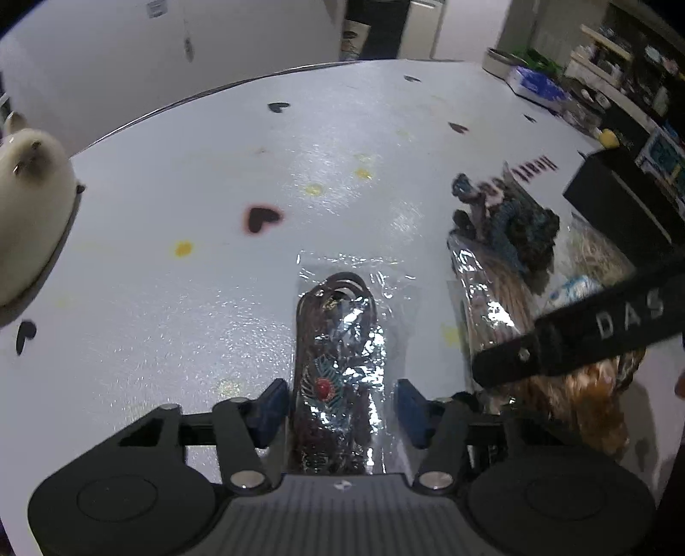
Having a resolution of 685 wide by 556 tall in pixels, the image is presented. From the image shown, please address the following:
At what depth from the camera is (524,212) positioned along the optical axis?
0.186m

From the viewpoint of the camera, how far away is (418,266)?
21.3cm

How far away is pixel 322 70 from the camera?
38.8 centimetres

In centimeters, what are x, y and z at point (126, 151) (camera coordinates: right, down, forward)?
(-23.4, -17.5, 25.5)

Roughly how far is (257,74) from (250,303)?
1.039m

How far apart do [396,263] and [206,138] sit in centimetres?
23.4

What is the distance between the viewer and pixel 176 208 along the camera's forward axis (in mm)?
218

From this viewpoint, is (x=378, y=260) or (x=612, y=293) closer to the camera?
(x=612, y=293)

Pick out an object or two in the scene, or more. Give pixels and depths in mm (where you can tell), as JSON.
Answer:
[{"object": "bowl", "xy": [496, 63], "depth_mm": 502}, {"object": "red-and-teal pendant", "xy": [324, 388], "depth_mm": 147}, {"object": "black box", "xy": [621, 205]}, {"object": "white table", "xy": [171, 214], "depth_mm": 215}, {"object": "white ceramic teapot", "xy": [30, 214]}]

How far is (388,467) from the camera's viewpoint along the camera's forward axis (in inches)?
5.66

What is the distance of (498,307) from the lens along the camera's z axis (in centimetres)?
16.5

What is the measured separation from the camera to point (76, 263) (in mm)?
184

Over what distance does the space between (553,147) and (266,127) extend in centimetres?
42.7

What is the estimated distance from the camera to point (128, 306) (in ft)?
0.570

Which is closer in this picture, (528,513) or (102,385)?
(528,513)

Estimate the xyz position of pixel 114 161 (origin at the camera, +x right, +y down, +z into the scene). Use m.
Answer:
(-0.242, -0.161, 0.247)

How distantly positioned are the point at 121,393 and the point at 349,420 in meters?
0.131

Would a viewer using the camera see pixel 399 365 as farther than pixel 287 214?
No
